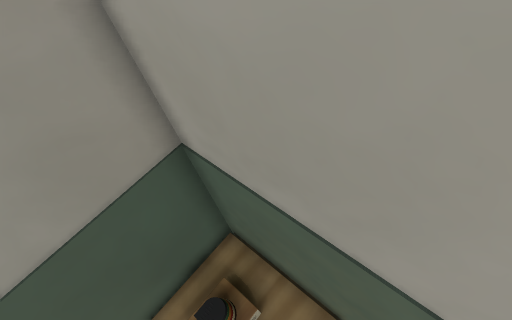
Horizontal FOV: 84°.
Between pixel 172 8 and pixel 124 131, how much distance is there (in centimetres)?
20.1

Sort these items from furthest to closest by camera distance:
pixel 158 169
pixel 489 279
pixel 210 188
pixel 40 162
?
pixel 210 188
pixel 158 169
pixel 40 162
pixel 489 279

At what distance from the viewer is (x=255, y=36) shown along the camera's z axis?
0.523ft

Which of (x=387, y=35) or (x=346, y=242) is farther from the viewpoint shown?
(x=346, y=242)

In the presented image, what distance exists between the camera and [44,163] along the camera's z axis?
0.984ft

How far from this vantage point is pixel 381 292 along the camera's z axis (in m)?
0.29

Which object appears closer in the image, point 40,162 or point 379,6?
point 379,6

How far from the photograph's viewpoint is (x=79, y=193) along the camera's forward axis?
13.58 inches

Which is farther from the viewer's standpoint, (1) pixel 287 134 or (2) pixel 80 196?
(2) pixel 80 196

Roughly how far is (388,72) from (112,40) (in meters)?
0.28

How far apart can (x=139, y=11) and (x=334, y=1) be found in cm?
18.2

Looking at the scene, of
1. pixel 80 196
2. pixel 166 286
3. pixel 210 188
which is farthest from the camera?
pixel 166 286

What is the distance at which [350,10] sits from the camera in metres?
0.11

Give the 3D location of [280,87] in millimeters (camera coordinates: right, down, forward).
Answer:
(15, -45, 176)

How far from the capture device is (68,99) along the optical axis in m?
0.29

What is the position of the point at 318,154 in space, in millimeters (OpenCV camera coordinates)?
(44, -4, 199)

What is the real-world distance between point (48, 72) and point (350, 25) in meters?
0.28

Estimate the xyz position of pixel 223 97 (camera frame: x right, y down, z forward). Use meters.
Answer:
(-0.027, -0.052, 0.237)

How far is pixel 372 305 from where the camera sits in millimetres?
340

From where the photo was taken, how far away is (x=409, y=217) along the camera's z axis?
0.18 metres

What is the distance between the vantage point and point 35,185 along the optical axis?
0.994 feet

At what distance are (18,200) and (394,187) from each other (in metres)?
0.35

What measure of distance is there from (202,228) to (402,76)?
1.699ft
